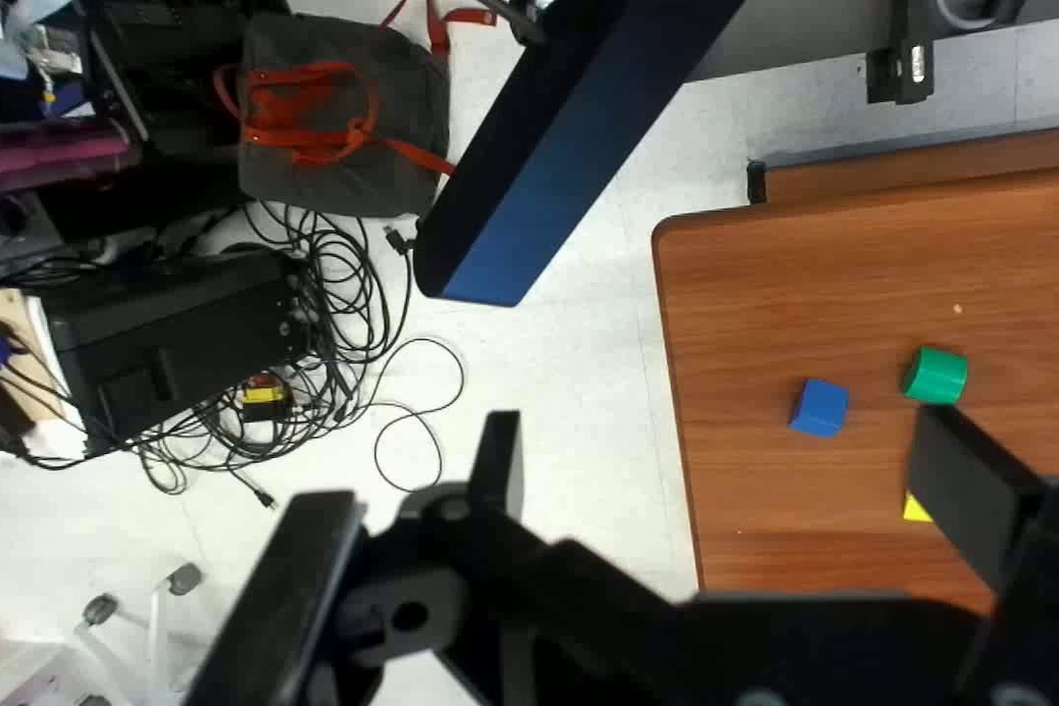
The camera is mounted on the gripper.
If you ran np.flipud on the photo, which side would the green block near (935, 376) appear on, right or left?
right
Would a person facing the camera need to reach to their left to get the blue block near (818, 418)?
yes
After a horizontal flip of this frame, like a selfie preview, where would the blue block near (818, 418) appear: left or right?
left
